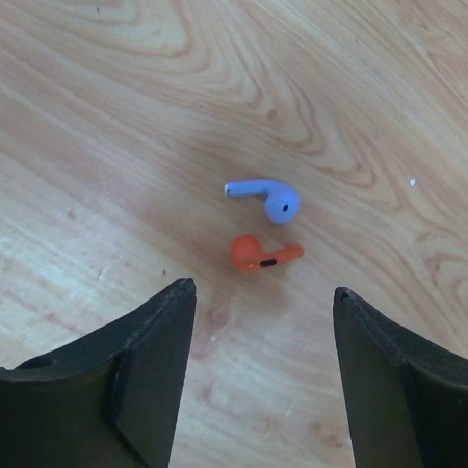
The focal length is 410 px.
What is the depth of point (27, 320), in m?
0.17
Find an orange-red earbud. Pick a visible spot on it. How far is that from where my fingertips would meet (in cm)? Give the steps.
Where the fingertips would meet: at (261, 294), depth ≈ 14.9 cm
Orange-red earbud: at (249, 256), depth ≈ 17.4 cm
Forward = object depth - fingertip depth = 17.4 - 14.9 = 2.5 cm
Right of the fingertips ≈ -0.5 cm
Down from the fingertips ≈ -1.3 cm
Total distance = √(forward² + right² + down²) = √(2.5² + (-0.5)² + (-1.3)²) = 2.9 cm
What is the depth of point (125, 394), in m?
0.07
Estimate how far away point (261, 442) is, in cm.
19.9
